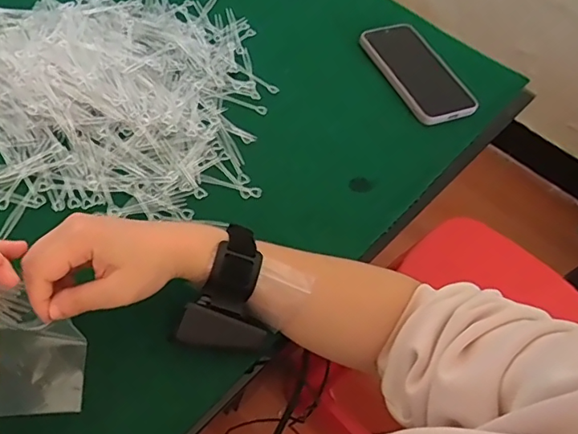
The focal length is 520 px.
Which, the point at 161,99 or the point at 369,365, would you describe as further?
the point at 161,99

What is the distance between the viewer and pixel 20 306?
353 mm

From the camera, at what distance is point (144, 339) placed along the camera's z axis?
0.410 meters

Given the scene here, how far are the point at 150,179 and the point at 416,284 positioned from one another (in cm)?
25.9

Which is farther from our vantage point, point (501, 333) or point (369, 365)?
point (369, 365)

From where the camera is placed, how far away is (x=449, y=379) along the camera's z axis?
13.24 inches

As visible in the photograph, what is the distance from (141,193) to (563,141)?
1403 mm

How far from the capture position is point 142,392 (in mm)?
407

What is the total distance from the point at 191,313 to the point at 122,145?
0.215m

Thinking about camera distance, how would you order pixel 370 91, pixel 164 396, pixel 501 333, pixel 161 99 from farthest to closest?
pixel 370 91, pixel 161 99, pixel 164 396, pixel 501 333

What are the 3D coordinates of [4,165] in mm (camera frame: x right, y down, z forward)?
(-272, -49, 470)

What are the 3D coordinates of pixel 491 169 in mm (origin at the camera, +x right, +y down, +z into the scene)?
(586, -138, 1616)

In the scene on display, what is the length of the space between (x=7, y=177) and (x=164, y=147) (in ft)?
0.495

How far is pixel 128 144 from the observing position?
505 mm

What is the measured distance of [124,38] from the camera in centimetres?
57.4

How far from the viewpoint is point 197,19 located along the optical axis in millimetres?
640

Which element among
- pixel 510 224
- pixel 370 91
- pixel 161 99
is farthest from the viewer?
pixel 510 224

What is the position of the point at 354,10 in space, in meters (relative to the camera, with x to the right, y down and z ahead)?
(0.079, -0.262, 0.684)

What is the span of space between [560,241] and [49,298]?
1.468 m

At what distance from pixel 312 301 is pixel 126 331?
15.2 cm

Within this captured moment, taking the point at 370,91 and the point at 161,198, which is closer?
the point at 161,198

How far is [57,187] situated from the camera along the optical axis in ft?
1.538

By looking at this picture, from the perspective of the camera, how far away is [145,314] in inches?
16.10
